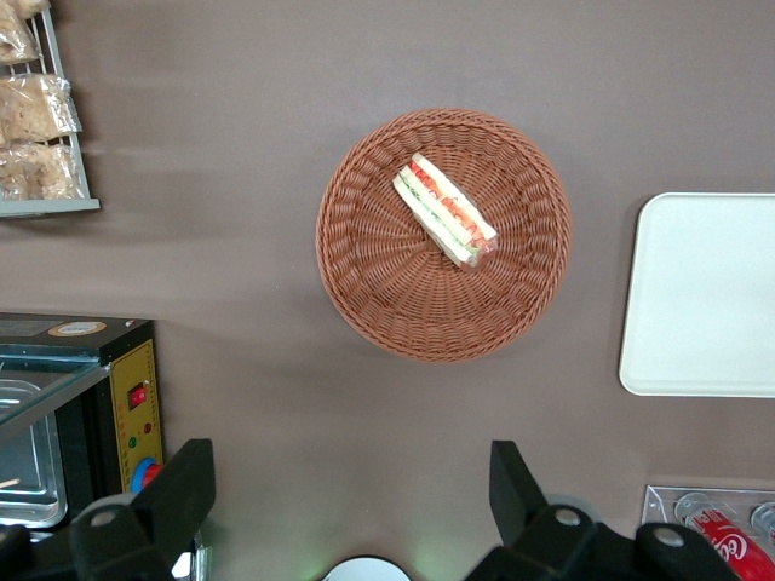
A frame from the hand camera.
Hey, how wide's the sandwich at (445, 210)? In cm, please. That'd be about 5.3 cm.
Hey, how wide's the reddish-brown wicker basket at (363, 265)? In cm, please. That'd be about 29.2 cm.
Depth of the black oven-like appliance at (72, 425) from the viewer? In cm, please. I'd estimate 52.4 cm.
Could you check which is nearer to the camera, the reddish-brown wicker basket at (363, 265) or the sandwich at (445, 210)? It's the sandwich.
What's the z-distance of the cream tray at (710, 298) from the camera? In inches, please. Looks like 23.6 in.
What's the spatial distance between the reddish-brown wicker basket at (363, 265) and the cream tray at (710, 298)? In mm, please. Close to 446 mm.
